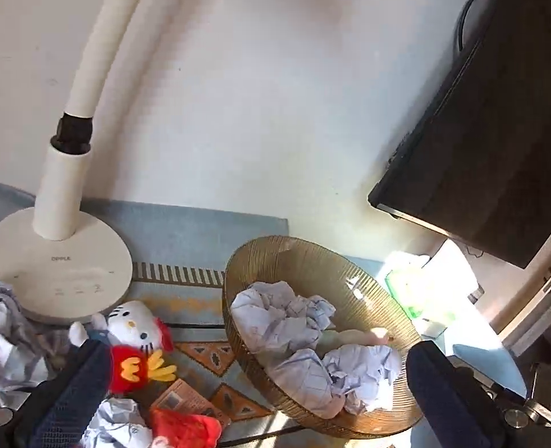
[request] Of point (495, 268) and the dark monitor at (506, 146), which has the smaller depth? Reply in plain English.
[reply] The dark monitor at (506, 146) is the nearer one.
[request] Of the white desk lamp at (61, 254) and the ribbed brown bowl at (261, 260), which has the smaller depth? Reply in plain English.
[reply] The white desk lamp is the nearer one.
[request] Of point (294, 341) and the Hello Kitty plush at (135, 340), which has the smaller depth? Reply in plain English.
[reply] The Hello Kitty plush at (135, 340) is the nearer one.
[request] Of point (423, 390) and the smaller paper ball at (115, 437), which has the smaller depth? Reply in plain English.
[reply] Point (423, 390) is the nearer one.
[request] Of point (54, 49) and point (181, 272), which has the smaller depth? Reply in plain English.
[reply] Point (54, 49) is the nearer one.
